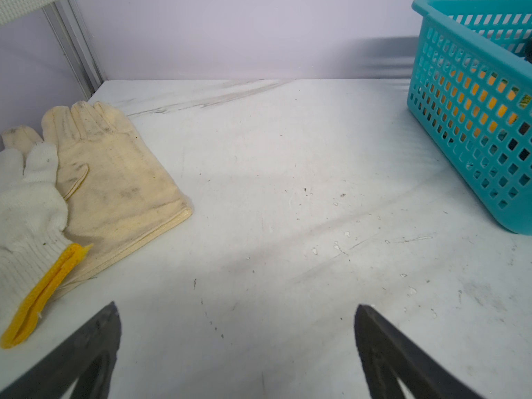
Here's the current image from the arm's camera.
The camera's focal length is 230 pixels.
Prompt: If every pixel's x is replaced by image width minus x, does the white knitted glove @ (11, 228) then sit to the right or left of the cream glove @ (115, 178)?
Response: Right

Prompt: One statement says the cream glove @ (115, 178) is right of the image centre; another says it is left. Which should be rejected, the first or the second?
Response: The first

